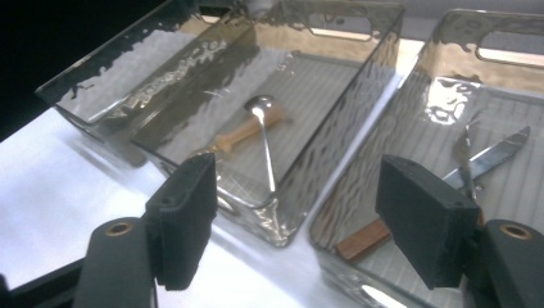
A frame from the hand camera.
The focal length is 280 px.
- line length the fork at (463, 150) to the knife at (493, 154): 0.9 inches
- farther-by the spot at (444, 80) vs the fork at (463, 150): 2.2 inches
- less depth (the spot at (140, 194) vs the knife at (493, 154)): the knife at (493, 154)
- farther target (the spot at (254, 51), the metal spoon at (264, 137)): the spot at (254, 51)
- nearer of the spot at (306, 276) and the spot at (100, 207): the spot at (306, 276)
